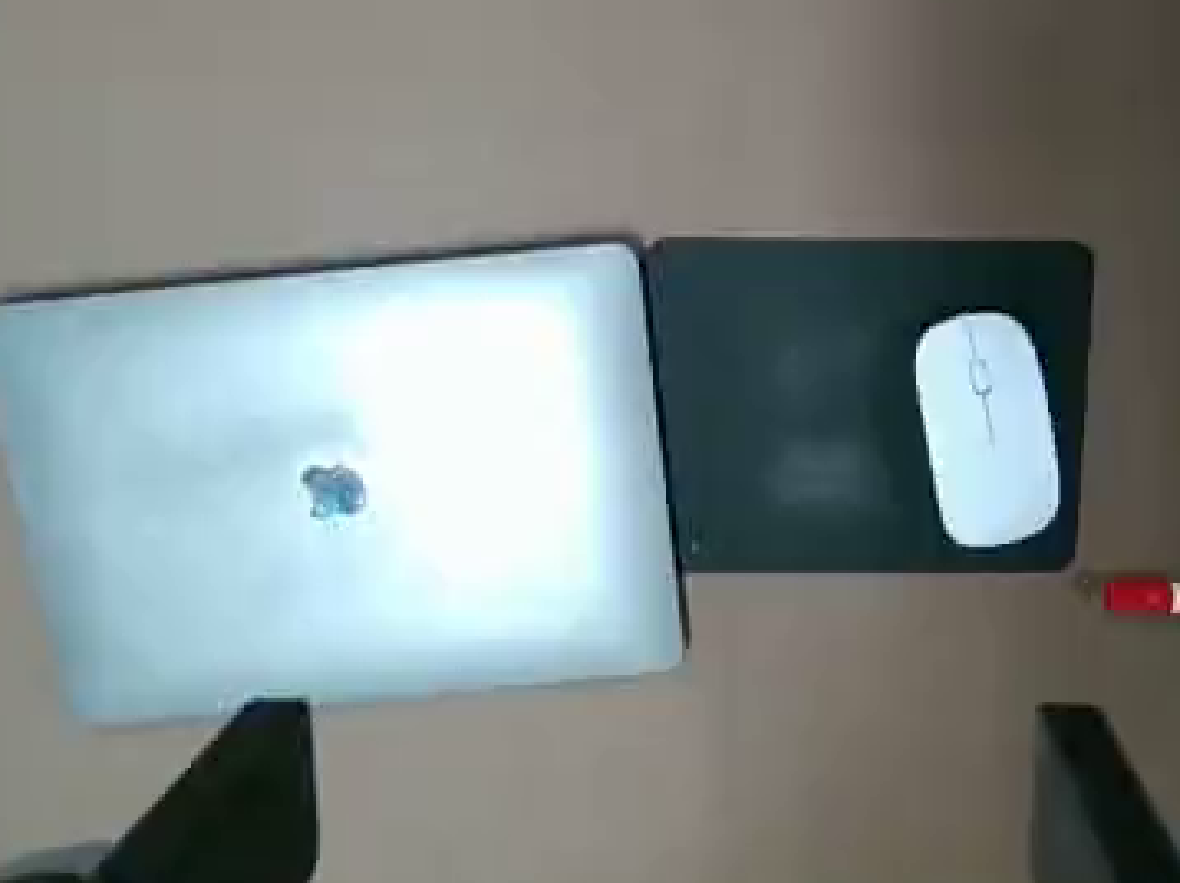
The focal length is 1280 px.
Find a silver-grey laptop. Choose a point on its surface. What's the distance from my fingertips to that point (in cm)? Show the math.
Where the fingertips would meet: at (682, 726), depth ≈ 15.6 cm
Silver-grey laptop: at (367, 482), depth ≈ 59.7 cm
Forward = object depth - fingertip depth = 59.7 - 15.6 = 44.1 cm
Right of the fingertips ≈ -17.1 cm
Down from the fingertips ≈ 2.9 cm
Total distance = sqrt(forward^2 + right^2 + down^2) = sqrt(44.1^2 + (-17.1)^2 + 2.9^2) = 47.4 cm
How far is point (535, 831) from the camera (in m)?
0.647
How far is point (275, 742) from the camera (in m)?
0.130
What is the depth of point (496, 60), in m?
0.570
